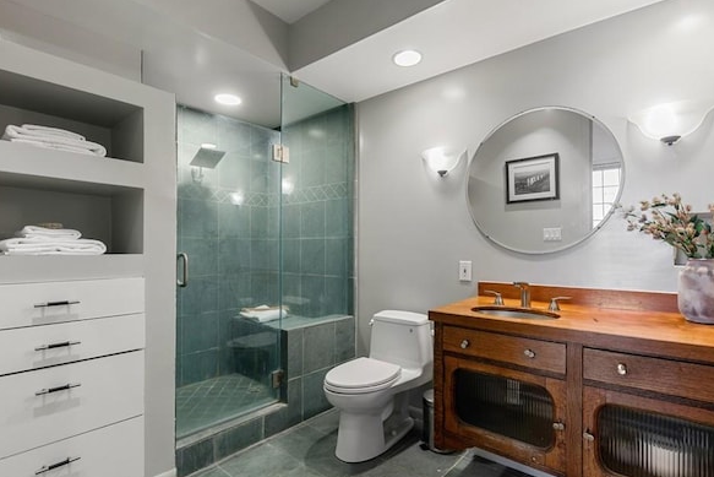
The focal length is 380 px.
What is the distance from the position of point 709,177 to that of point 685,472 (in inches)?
45.6

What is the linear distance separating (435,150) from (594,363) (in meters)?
1.45

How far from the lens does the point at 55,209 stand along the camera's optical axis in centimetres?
183

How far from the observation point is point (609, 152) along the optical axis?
185 cm

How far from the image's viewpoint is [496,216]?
2183 mm

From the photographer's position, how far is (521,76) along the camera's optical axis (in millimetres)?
2093

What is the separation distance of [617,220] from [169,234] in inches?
86.5

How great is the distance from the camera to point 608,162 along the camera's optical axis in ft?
6.08

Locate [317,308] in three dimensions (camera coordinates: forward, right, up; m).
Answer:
(2.78, -0.29, -0.52)

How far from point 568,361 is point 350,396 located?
1.04 metres

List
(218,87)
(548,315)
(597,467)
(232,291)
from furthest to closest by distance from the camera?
(232,291), (218,87), (548,315), (597,467)

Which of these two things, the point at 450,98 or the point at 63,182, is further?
the point at 450,98

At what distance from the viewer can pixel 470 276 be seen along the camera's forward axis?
2273 mm

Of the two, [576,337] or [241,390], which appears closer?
[576,337]

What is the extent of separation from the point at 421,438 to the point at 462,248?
117 centimetres

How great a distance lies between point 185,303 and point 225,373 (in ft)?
2.08

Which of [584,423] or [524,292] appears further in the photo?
[524,292]

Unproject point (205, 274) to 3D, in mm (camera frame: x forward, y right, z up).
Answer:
(2926, -1197, -278)

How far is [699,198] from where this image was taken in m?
1.64

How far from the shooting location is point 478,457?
2105 millimetres

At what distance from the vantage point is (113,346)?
5.48 ft

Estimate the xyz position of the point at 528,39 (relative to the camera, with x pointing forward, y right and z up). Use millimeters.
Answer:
(2010, 903, 1050)

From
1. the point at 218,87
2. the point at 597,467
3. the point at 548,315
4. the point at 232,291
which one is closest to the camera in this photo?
the point at 597,467
